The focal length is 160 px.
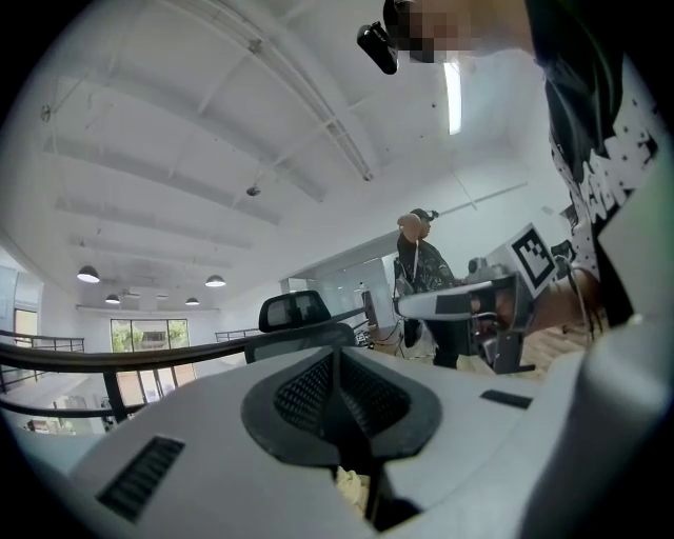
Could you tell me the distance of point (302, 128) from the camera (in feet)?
6.335

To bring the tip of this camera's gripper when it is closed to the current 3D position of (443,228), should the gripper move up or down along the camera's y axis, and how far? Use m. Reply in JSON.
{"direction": "up", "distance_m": 0.704}

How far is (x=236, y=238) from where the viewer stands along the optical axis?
4.313 metres

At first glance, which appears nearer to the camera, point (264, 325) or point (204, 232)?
point (264, 325)

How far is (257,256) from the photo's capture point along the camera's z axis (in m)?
4.646

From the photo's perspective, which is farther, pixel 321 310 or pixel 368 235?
pixel 368 235

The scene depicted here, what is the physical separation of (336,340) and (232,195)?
11.947 feet

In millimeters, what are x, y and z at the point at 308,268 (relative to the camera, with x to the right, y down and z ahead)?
(-636, 18, 3835)

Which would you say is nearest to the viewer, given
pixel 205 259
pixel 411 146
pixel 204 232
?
pixel 411 146

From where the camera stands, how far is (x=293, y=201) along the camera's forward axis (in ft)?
11.781

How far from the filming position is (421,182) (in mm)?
2459

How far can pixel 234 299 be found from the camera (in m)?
5.400

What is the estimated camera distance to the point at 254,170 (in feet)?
8.150

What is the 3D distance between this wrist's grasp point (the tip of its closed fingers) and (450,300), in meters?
0.114

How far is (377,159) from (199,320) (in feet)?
25.488

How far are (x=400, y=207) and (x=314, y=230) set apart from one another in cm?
192.6

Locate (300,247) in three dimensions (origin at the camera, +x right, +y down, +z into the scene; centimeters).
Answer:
(-81.3, -49.6, 379.3)

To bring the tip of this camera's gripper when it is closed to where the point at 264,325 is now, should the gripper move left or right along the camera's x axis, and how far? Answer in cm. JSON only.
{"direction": "left", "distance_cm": 34.8}

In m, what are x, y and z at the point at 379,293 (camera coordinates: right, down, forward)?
(1.223, 0.672, 4.139)

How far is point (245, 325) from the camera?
16.295 feet

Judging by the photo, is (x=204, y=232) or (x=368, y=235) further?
(x=204, y=232)

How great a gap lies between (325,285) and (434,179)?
157.68 inches

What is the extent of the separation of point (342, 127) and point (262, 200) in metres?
2.345

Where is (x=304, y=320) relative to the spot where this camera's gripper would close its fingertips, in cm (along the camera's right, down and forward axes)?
(-15.9, 21.7, 67.9)

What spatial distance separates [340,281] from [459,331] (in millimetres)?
4622

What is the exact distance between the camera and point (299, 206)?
3.847 metres

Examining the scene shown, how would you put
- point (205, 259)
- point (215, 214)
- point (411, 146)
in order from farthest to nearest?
point (205, 259) → point (215, 214) → point (411, 146)
